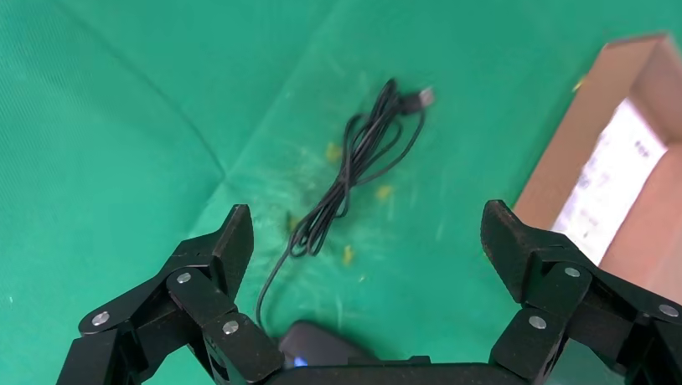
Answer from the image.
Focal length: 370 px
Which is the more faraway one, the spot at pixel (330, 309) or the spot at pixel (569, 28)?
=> The spot at pixel (569, 28) is farther.
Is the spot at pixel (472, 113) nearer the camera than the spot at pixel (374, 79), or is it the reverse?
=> Should be the spot at pixel (374, 79).
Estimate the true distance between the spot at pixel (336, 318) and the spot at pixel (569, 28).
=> I'd say 14 inches.
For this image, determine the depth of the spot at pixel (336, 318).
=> Roughly 12 inches from the viewpoint.
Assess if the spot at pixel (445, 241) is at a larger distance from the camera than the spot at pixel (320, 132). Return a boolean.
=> true
